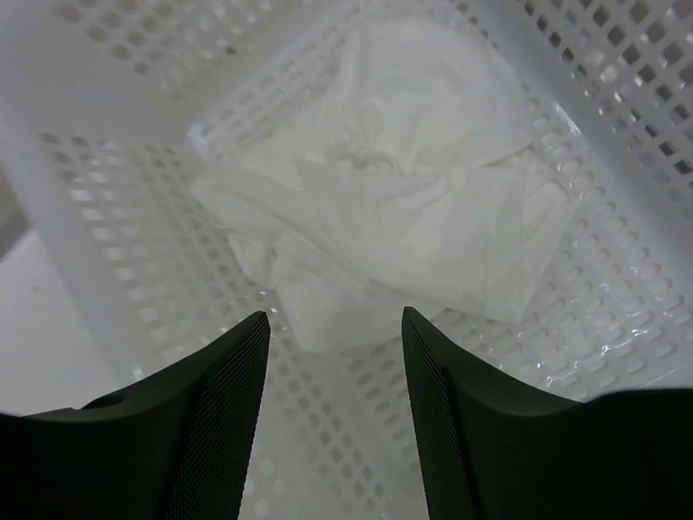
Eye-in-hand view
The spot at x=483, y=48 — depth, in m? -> 0.227 meters
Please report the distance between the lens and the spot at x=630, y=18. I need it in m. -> 0.175 meters
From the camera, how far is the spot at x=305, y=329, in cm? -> 23.7 centimeters
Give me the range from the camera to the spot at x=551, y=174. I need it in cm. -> 22.7 centimeters
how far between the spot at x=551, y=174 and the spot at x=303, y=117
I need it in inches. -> 5.7 inches
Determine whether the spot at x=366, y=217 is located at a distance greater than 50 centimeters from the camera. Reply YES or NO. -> NO
